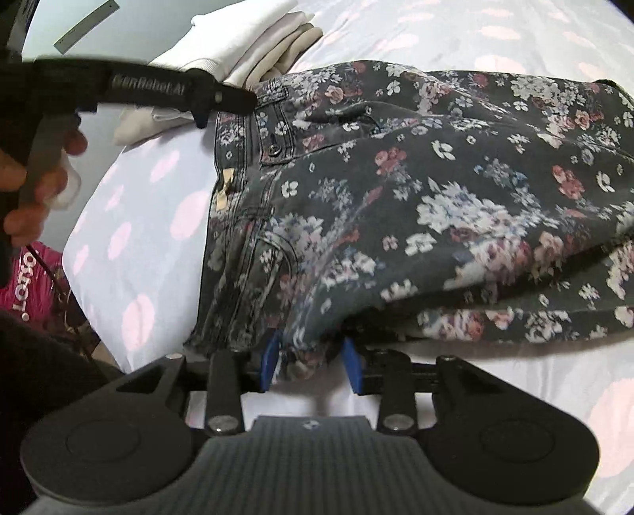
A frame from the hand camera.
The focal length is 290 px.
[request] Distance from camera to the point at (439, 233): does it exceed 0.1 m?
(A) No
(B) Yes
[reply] (B) Yes
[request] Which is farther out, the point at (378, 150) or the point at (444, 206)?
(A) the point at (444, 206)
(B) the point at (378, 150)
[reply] (B) the point at (378, 150)
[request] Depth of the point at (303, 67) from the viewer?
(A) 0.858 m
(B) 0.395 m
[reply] (B) 0.395 m
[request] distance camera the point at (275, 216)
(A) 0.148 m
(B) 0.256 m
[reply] (B) 0.256 m
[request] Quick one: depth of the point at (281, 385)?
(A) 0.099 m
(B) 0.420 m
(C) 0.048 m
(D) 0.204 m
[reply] (D) 0.204 m
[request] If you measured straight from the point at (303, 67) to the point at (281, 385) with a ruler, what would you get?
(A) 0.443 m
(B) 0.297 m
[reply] (A) 0.443 m
